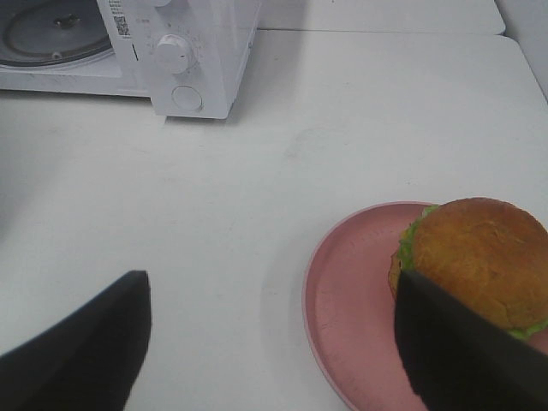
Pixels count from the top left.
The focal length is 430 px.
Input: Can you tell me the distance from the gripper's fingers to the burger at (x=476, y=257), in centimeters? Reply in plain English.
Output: The burger at (x=476, y=257) is located 21.6 centimeters from the end effector's fingertips.
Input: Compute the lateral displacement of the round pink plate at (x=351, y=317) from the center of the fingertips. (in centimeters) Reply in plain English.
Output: Centering the tool tip on the round pink plate at (x=351, y=317) calls for a sideways translation of 7.0 centimeters to the right.
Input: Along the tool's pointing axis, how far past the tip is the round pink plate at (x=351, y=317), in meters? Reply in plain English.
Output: The approach-axis offset between the TCP and the round pink plate at (x=351, y=317) is 0.202 meters.
